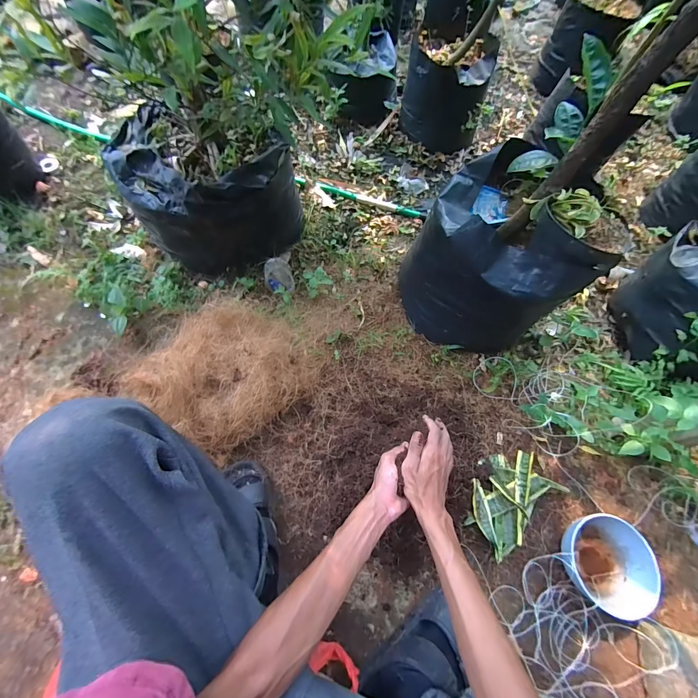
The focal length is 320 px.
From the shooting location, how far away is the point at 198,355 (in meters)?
0.629

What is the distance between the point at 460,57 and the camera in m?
1.018

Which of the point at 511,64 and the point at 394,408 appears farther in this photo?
the point at 511,64

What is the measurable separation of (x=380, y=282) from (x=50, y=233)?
917mm

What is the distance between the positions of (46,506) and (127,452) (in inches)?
2.34

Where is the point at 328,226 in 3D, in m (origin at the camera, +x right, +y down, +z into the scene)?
(-0.061, -0.356, 0.932)

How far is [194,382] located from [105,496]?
391 mm

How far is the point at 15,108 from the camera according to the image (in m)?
1.082

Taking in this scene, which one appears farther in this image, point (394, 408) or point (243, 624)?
point (394, 408)

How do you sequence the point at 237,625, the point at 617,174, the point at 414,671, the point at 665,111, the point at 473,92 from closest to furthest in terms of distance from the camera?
the point at 237,625
the point at 414,671
the point at 473,92
the point at 617,174
the point at 665,111

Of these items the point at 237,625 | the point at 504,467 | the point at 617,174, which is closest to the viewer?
the point at 237,625

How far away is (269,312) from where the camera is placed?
76.8 centimetres

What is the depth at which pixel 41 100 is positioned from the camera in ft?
3.760

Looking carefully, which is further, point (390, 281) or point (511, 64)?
point (511, 64)

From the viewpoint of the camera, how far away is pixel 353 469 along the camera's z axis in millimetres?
601

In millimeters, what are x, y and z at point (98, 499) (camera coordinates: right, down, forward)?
(-196, 117, 250)

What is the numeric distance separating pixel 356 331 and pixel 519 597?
59.2 cm

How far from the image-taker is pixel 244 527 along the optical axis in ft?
1.464

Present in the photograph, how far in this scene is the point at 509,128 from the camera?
1.274 metres

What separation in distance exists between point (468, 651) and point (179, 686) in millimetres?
272

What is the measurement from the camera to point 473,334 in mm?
710

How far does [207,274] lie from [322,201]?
0.420 m

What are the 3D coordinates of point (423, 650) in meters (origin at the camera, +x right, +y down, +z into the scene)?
(0.110, 0.443, 0.471)
